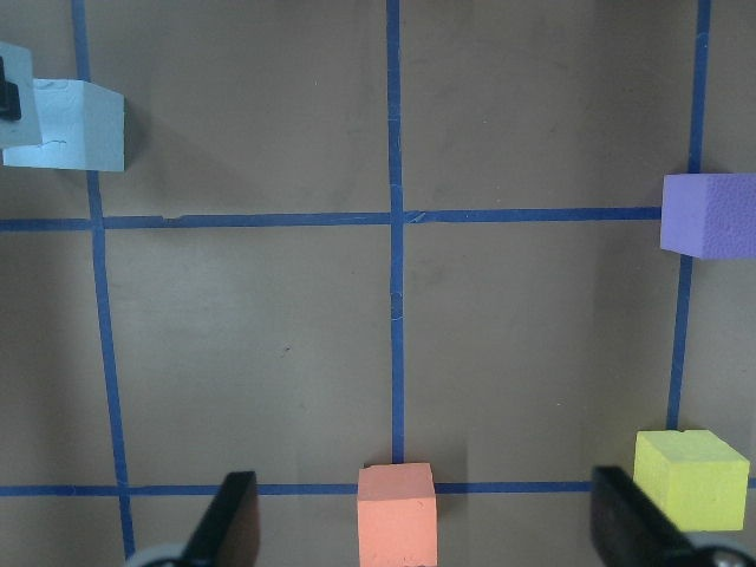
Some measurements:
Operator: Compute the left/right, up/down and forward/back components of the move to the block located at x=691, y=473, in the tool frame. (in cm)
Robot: 22.6 right, 11.6 down and 24.9 forward
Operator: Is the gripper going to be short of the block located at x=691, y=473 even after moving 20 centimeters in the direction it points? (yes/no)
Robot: Yes.
